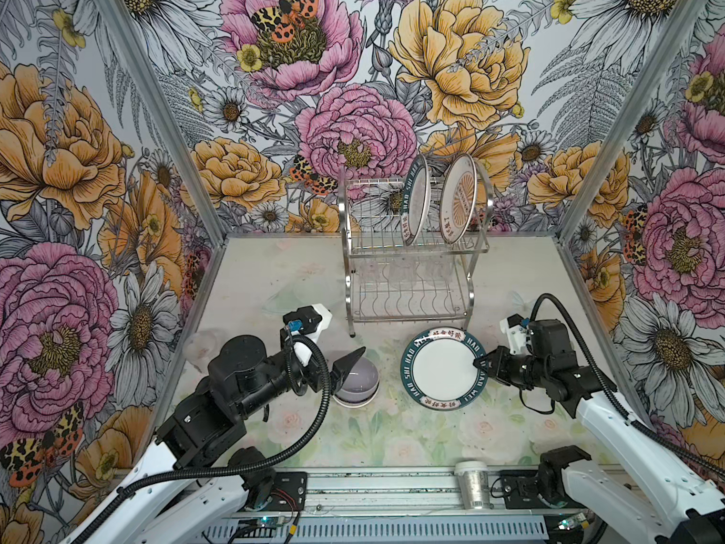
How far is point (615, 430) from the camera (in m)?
0.510
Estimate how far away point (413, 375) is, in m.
0.844
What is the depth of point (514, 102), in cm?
95.1
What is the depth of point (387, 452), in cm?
80.4
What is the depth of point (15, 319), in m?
0.567
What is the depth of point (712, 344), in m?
0.731
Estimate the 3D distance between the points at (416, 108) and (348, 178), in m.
0.293
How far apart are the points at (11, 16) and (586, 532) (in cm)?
134.4
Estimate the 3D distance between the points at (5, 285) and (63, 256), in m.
0.115
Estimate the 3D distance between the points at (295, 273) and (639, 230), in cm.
96.3
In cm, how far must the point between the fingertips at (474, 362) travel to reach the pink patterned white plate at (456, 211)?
35.3
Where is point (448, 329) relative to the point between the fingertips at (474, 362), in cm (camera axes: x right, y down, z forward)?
-5.0, -6.7, 5.7
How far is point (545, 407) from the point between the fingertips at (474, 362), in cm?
18.0
